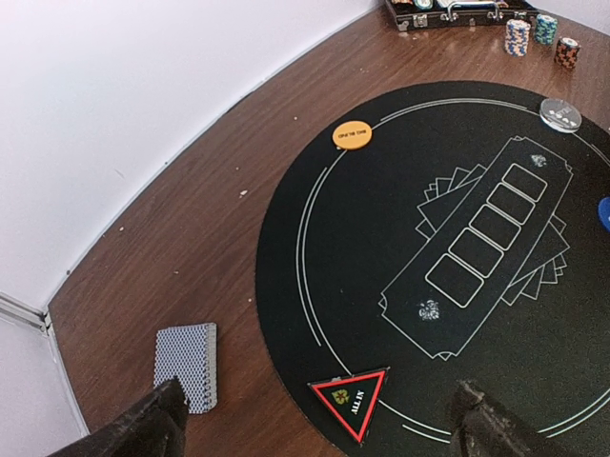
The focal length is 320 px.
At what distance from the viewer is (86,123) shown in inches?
14.42

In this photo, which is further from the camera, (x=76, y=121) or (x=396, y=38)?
(x=396, y=38)

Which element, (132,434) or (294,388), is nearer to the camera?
(132,434)

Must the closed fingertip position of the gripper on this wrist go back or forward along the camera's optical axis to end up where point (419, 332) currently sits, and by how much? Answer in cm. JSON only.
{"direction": "forward", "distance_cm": 15.8}

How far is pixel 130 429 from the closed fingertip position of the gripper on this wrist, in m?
0.057

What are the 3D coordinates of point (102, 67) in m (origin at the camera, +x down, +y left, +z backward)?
(-0.241, 0.297, -0.341)

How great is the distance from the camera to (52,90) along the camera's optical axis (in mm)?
305

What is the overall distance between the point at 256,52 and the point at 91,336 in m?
0.524

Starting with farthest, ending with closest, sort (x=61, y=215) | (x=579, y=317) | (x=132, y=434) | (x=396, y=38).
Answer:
(x=396, y=38) → (x=61, y=215) → (x=579, y=317) → (x=132, y=434)

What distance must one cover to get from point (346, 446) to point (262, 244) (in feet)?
0.708

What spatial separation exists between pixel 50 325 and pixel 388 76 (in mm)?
660

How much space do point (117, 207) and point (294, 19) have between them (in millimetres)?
462

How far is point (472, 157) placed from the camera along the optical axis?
32.2cm

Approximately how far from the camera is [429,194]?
0.314 m

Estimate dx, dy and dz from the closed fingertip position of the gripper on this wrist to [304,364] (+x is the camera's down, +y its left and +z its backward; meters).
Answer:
(0.056, 0.009, -0.171)

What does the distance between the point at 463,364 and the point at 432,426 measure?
2.21 inches

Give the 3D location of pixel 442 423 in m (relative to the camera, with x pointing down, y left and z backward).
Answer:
(0.145, -0.101, -0.209)

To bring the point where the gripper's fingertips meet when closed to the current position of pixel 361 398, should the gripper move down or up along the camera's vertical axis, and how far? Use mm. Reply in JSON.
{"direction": "down", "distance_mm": 73}

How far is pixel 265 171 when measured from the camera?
397mm

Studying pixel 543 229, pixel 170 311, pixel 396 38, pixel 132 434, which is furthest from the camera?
pixel 396 38

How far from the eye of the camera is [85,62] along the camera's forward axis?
0.319m

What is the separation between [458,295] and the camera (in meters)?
0.257

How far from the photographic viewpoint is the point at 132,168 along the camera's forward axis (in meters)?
0.458

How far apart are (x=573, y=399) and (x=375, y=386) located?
17.3 centimetres

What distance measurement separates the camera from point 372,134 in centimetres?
37.7

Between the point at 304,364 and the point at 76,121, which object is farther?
the point at 76,121

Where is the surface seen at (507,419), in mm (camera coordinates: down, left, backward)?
(47, -50, -63)
